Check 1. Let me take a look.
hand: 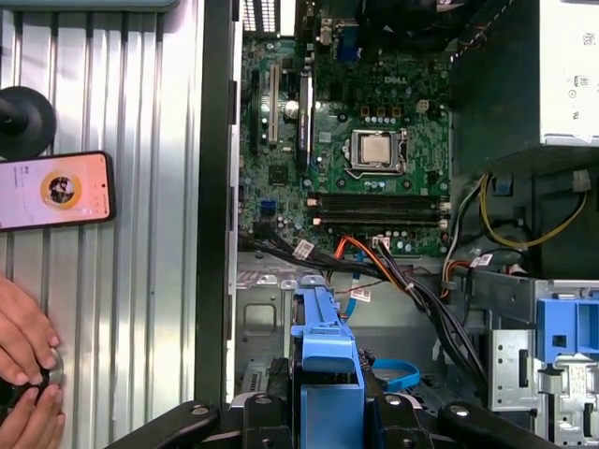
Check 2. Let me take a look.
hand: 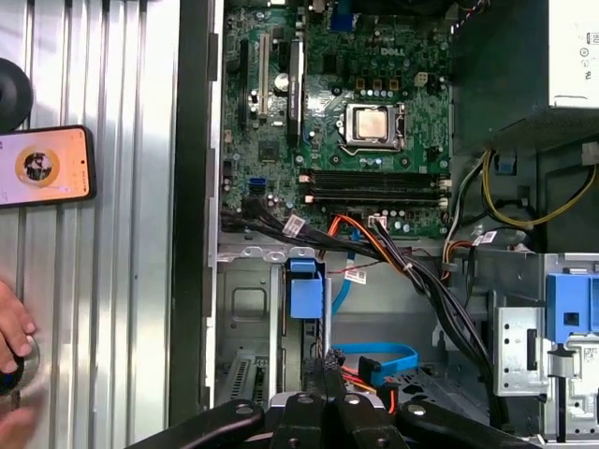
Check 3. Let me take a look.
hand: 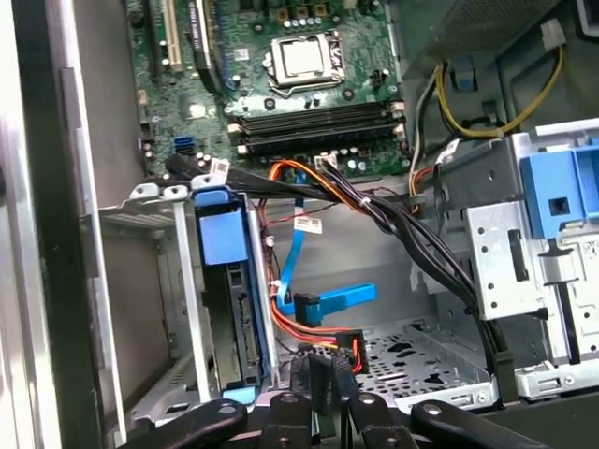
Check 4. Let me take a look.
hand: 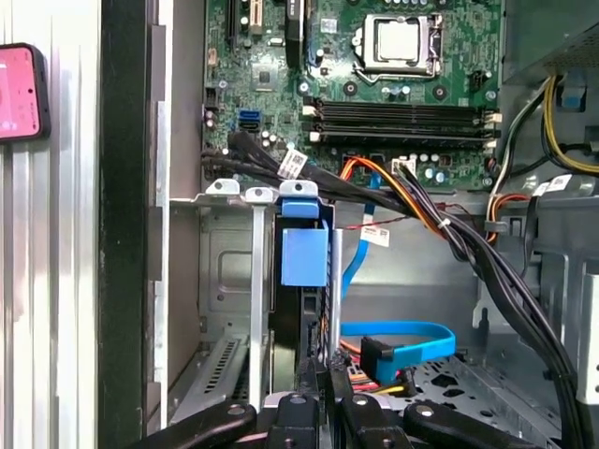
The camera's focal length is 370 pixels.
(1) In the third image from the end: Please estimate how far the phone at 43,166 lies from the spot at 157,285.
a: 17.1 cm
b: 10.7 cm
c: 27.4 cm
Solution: a
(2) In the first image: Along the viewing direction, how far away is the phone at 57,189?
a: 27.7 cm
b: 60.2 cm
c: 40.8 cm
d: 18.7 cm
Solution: c
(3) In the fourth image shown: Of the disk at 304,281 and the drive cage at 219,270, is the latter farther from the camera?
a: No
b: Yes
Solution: b
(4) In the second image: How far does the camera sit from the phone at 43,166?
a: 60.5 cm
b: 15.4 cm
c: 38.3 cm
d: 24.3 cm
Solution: c
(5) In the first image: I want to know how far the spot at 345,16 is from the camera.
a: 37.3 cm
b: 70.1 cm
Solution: a
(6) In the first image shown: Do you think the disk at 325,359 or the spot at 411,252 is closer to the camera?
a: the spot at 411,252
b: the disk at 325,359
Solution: b
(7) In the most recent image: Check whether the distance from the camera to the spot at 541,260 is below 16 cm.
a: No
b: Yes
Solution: a
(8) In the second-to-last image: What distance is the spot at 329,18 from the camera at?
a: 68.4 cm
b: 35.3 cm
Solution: b
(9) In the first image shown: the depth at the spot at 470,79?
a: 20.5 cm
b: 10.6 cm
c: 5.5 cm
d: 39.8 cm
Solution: d
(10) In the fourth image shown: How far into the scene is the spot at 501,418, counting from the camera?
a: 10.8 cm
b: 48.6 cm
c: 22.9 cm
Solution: c
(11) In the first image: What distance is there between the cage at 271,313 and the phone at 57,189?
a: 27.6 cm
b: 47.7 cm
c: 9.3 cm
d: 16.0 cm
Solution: a
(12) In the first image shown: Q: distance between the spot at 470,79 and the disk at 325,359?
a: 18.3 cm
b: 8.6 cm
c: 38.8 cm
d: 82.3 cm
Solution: c
